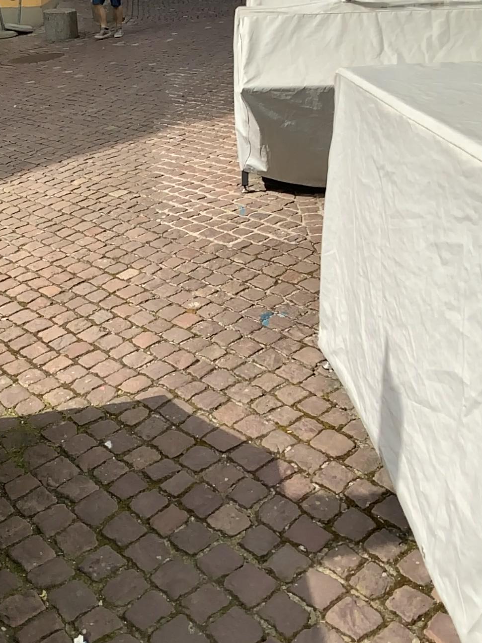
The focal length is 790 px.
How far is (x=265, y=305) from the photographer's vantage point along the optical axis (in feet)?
10.4

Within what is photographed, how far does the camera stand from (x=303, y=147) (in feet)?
13.5

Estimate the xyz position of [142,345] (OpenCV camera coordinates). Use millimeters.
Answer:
(-367, 91, 2959)

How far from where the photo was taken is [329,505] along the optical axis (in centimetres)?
213

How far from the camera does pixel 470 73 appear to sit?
2.18 m

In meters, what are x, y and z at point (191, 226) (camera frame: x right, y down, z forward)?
(-0.25, -0.48, 4.01)

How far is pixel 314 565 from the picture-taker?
6.38ft

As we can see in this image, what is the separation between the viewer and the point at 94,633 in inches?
71.2

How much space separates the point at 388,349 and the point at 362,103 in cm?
66

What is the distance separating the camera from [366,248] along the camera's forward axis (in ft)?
7.01

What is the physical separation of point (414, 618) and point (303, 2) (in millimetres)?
3238

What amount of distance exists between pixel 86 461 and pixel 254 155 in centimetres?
237

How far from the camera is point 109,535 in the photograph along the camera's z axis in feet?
6.85

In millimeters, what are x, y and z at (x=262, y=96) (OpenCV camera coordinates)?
(109, -1156, 4024)

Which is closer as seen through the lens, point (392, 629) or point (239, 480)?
point (392, 629)

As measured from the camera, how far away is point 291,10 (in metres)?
4.05

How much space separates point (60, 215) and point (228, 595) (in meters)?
2.92

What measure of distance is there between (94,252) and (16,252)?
438mm

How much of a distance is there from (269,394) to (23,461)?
0.80m
